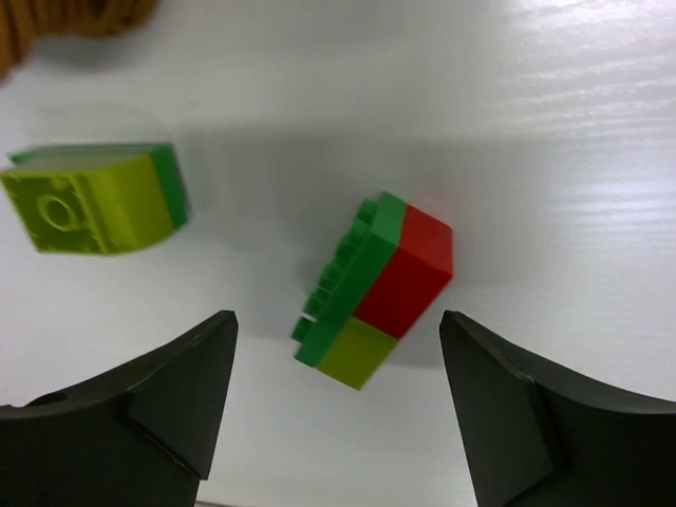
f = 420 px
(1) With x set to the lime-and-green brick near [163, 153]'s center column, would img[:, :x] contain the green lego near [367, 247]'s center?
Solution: No
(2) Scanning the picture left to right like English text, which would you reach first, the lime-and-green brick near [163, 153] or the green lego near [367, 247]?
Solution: The lime-and-green brick
